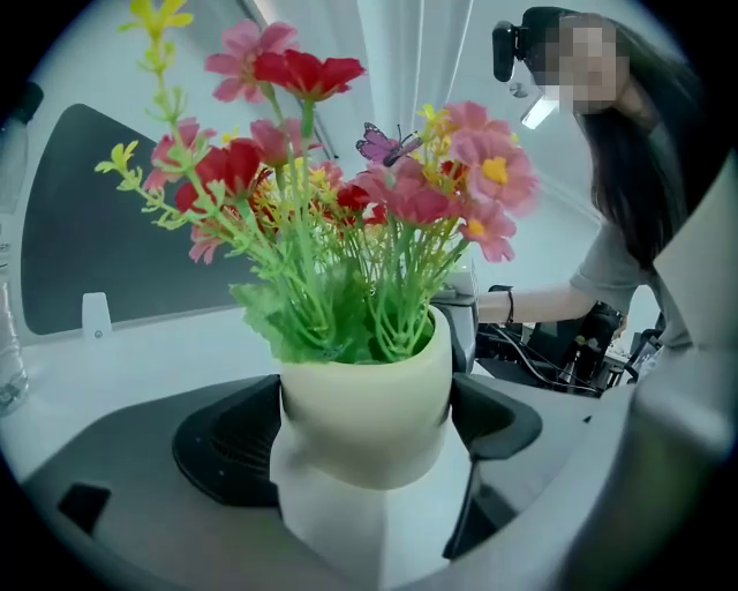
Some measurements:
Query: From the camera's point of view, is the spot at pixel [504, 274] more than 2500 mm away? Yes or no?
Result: No
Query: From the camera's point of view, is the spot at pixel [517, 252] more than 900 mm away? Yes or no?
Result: Yes
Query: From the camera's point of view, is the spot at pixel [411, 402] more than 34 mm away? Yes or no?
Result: Yes
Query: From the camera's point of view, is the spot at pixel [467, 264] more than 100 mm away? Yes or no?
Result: Yes
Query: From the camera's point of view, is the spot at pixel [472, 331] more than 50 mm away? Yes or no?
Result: Yes
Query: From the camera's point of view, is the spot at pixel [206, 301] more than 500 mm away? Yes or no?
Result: No
